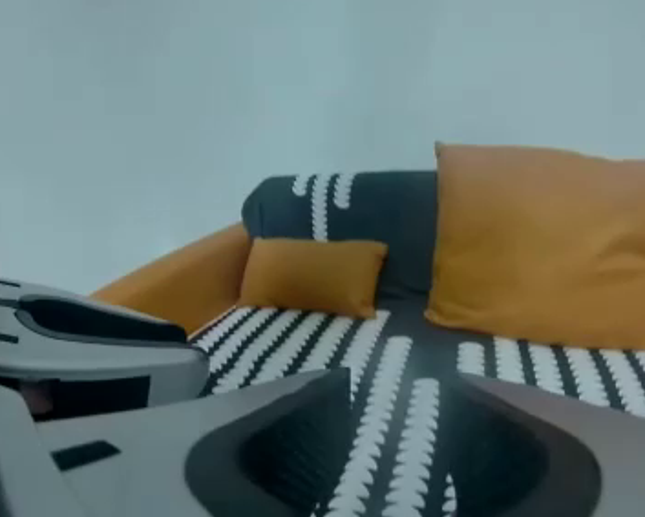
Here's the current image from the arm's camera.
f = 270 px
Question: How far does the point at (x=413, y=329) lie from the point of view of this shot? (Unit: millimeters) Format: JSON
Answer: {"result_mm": 501}

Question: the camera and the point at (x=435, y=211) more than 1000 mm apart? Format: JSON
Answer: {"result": false}

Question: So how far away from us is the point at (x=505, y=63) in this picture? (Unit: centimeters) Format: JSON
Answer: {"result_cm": 41.9}

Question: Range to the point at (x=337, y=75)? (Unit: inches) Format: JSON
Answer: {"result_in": 24.4}

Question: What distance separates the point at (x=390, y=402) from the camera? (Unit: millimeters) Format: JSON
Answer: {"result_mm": 354}

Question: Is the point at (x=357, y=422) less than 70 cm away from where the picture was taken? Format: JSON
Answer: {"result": true}

